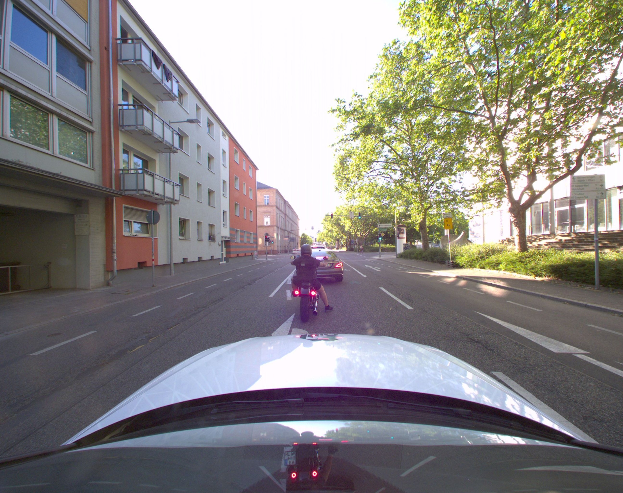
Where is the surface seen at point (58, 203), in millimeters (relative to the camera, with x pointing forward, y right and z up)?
(8301, -9173, 1464)

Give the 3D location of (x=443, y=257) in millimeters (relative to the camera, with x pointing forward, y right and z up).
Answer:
(16431, 9009, -832)

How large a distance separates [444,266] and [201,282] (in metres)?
14.7

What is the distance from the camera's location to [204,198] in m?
17.5

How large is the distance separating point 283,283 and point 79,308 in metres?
6.18

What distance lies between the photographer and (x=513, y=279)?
30.9ft

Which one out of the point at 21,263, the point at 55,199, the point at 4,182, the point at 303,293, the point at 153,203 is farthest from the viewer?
the point at 153,203

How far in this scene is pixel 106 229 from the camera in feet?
31.3

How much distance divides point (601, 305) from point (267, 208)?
47.2 meters

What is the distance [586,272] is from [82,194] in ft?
58.5

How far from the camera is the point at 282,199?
57358 mm

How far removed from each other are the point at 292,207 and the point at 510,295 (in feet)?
219

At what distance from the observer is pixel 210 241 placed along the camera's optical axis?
18351 millimetres

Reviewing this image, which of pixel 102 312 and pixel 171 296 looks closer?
pixel 102 312

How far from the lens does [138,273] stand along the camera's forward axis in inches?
442

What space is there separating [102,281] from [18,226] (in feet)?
12.4

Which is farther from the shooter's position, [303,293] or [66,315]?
[66,315]

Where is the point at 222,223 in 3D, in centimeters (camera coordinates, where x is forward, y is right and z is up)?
(2070, -829, 185)

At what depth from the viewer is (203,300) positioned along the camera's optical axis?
712 cm

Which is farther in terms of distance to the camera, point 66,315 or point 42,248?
point 42,248

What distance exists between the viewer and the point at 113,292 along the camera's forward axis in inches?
337

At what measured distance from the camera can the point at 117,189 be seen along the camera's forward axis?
9.90 metres

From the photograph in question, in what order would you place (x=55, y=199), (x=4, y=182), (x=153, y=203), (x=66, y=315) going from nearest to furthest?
1. (x=66, y=315)
2. (x=4, y=182)
3. (x=55, y=199)
4. (x=153, y=203)
